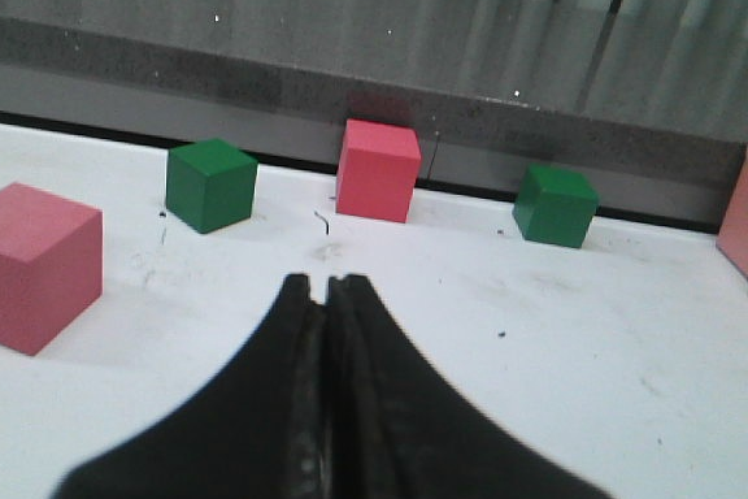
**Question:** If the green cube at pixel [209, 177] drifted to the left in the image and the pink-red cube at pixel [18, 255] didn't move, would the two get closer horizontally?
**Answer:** Yes

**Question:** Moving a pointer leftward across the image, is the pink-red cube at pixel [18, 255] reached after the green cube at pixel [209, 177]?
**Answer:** Yes

